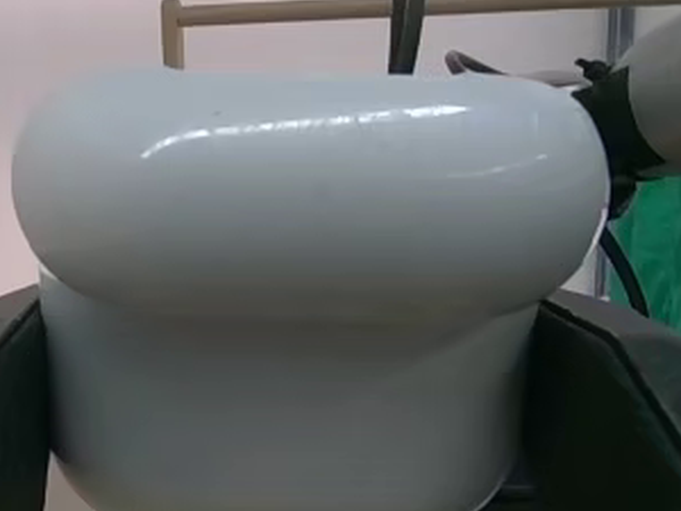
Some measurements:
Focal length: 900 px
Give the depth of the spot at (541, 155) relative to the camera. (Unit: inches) Around 3.0 in.
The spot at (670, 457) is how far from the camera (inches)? Approximately 2.7 in.
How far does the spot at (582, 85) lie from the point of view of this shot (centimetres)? 41.7 cm.
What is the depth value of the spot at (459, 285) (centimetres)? I'd estimate 7.8 cm.
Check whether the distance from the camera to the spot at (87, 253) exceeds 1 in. Yes
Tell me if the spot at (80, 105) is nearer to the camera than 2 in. No
